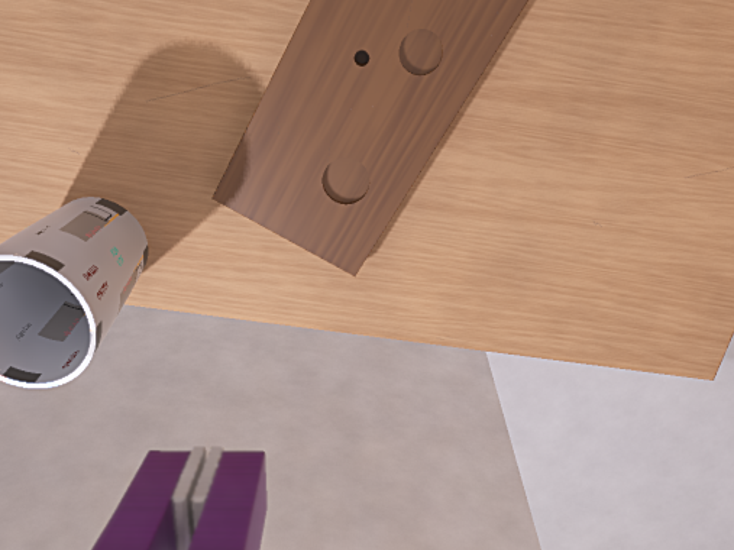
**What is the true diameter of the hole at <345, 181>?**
28 millimetres

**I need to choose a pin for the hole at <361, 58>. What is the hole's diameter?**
8 millimetres

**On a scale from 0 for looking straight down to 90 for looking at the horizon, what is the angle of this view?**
22°

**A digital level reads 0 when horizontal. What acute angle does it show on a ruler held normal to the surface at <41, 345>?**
3°

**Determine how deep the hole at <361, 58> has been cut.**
13 millimetres

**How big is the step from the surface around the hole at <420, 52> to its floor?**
4 millimetres

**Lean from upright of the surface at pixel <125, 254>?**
3°

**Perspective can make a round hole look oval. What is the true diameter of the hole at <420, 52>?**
24 millimetres

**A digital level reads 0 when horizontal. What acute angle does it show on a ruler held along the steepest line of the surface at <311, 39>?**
0°

